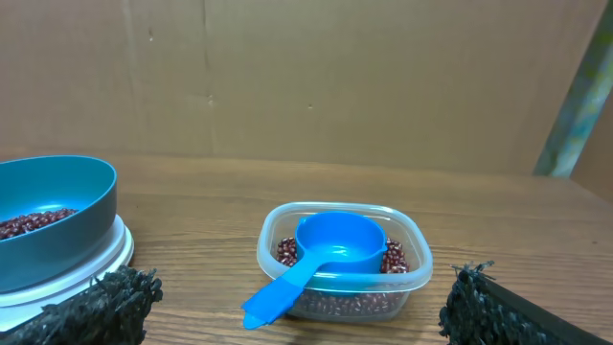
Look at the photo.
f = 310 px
Give the straight-line distance between the teal bowl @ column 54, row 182 and the tool tip. [inches] Just the number.
Answer:
15.6
How far does the hand need to go straight ahead to be even with the blue scoop @ column 341, row 239 in inches? Just the number.
Answer:
8.1
Could you work out how far sideways the hand needs to shift to line up with the blue scoop @ column 341, row 239 in inches? Just the number. Positive means right.
Answer:
1.6
